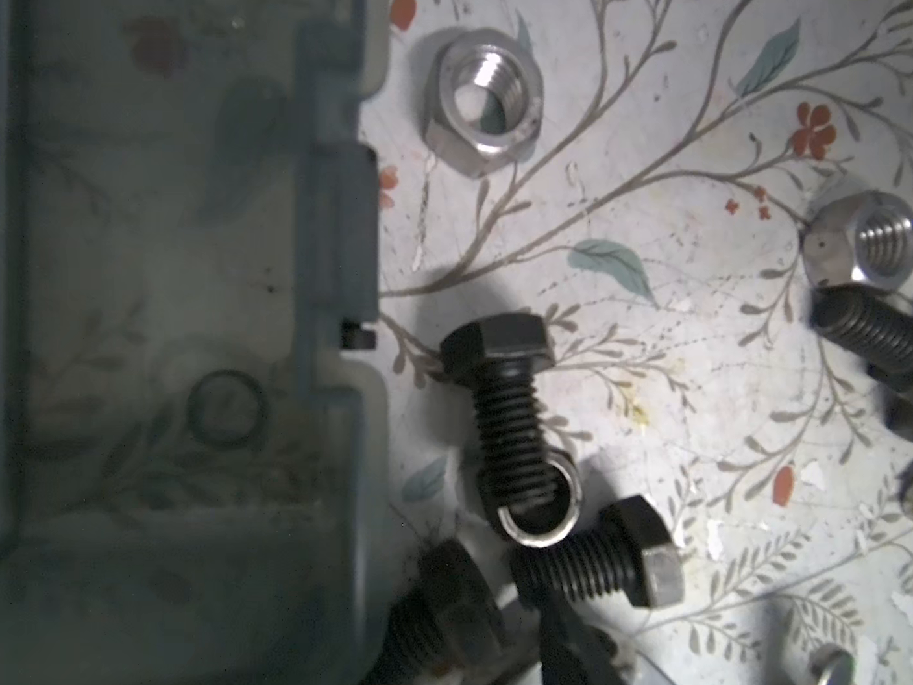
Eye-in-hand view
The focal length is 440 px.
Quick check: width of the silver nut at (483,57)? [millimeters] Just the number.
25
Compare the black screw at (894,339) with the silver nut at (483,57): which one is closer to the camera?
silver nut
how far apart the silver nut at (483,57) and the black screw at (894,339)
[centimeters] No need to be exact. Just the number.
12
